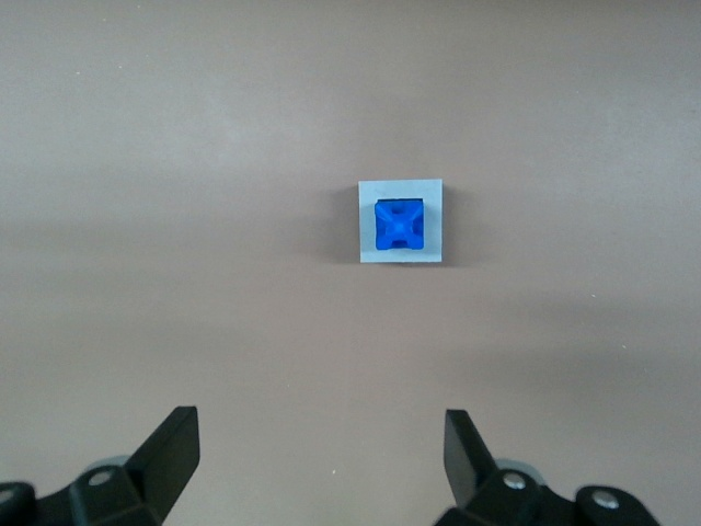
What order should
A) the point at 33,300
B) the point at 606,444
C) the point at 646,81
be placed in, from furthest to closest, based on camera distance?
the point at 33,300, the point at 606,444, the point at 646,81

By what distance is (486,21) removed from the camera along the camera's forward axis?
49.6cm

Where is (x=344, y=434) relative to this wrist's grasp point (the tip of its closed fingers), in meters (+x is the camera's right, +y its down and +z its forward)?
(-0.006, 0.188, 0.440)

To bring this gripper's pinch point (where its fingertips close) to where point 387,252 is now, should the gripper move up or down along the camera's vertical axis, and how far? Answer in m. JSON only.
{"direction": "up", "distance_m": 0.066}

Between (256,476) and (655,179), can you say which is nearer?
(655,179)

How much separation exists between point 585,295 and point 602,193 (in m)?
0.129

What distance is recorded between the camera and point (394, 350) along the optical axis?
1.868 ft

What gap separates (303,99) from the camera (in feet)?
1.740

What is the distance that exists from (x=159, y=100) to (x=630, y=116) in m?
0.587

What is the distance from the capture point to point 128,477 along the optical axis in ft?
0.343

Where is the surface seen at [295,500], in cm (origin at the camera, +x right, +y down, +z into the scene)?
(-8.9, 34.9, 61.8)

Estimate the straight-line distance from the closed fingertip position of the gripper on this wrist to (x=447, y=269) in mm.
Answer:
415

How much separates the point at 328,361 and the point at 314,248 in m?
0.157

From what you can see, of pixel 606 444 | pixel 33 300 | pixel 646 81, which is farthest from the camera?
pixel 33 300

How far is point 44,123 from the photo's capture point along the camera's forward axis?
0.566 meters

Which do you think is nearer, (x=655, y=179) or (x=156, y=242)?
(x=655, y=179)

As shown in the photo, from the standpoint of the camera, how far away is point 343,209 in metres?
0.548

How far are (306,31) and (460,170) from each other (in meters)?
0.257

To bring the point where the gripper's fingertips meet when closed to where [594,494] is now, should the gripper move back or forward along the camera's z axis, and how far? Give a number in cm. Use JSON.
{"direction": "back", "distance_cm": 6.5}

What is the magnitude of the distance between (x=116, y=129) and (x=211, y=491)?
536 millimetres

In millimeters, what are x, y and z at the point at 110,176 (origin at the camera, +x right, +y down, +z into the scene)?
(-334, -118, 570)

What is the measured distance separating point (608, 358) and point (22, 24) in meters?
0.880

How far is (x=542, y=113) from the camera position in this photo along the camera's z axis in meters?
0.506

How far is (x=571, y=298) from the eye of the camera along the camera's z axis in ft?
1.762

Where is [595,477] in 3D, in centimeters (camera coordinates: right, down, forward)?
(32.6, 29.0, 56.8)

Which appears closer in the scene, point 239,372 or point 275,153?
point 275,153

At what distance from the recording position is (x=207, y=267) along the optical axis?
1.892 ft
